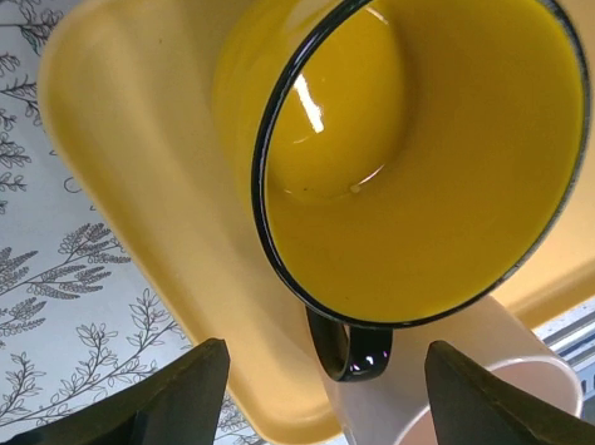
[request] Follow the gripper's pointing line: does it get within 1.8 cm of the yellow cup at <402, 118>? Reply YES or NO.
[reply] NO.
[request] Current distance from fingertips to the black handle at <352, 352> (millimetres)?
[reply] 8
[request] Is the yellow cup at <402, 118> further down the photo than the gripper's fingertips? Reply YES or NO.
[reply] NO.
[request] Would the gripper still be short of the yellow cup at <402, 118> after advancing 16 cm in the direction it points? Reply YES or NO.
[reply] NO.
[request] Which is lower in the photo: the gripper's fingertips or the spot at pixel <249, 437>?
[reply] The spot at pixel <249, 437>.
